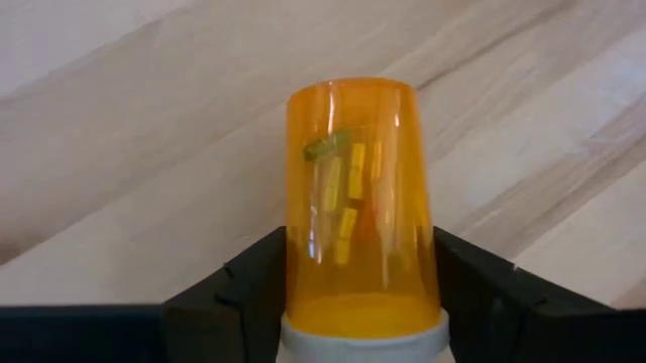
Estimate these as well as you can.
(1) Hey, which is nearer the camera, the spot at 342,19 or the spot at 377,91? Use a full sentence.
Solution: Between the spot at 342,19 and the spot at 377,91, the one more in the foreground is the spot at 377,91.
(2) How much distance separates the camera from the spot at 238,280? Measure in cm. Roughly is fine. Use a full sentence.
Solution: The range from the camera to the spot at 238,280 is 7 cm.
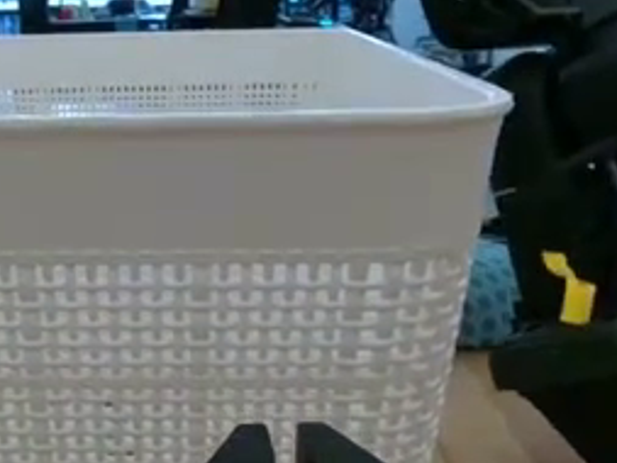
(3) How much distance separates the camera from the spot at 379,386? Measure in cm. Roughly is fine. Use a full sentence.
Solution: The range from the camera to the spot at 379,386 is 15 cm.
